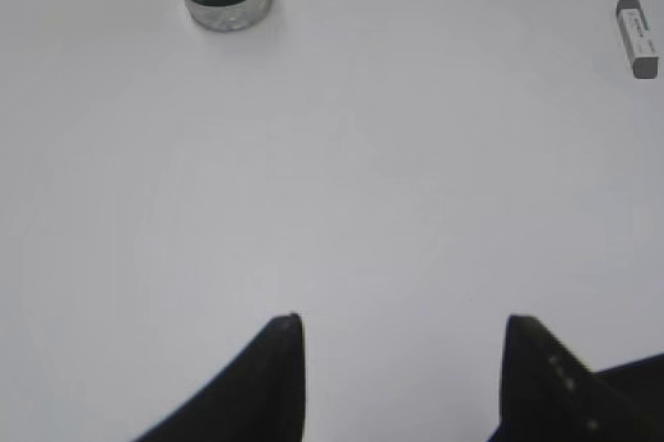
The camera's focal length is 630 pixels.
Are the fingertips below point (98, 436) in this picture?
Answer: no
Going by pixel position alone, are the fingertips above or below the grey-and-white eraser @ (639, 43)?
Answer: below
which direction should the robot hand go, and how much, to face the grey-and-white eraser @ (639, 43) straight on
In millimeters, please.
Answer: 166 right, 13 up
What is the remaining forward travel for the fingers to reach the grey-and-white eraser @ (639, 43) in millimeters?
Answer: 339
